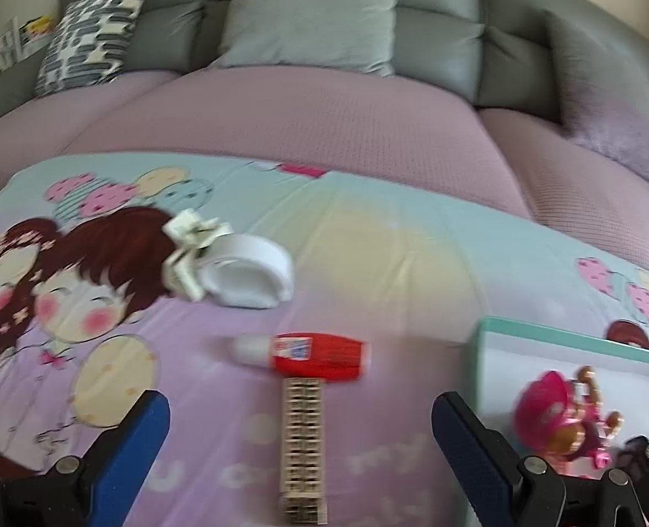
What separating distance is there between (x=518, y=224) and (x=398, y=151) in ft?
0.572

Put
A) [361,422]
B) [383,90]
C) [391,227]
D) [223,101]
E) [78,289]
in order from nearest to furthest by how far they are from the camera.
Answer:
1. [361,422]
2. [78,289]
3. [391,227]
4. [223,101]
5. [383,90]

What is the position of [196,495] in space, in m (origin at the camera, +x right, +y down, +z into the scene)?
(-0.064, 0.117, 0.133)

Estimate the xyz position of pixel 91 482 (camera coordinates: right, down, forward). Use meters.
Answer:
(-0.053, 0.049, 0.052)

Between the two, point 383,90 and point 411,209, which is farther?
point 383,90

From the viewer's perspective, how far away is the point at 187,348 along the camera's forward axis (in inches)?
7.53

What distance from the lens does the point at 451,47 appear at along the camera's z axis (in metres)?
0.696

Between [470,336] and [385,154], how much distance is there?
268 millimetres

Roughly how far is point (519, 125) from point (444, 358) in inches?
26.55

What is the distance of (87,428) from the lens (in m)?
0.146

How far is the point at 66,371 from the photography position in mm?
169

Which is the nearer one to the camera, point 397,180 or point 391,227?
point 391,227

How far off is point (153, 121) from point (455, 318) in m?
0.506

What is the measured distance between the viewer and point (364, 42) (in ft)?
2.055

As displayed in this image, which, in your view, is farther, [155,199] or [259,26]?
[259,26]

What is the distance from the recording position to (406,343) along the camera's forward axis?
0.675 ft

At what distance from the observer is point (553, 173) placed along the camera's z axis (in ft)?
1.487

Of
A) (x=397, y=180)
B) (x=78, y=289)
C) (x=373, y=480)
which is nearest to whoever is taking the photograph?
(x=373, y=480)

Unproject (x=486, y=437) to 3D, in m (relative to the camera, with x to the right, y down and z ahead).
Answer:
(0.047, 0.048, 0.079)

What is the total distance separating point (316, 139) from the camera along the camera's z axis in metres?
0.411

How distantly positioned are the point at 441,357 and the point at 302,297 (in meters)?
0.099

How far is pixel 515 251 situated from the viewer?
27.9 centimetres

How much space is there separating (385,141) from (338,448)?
375 millimetres
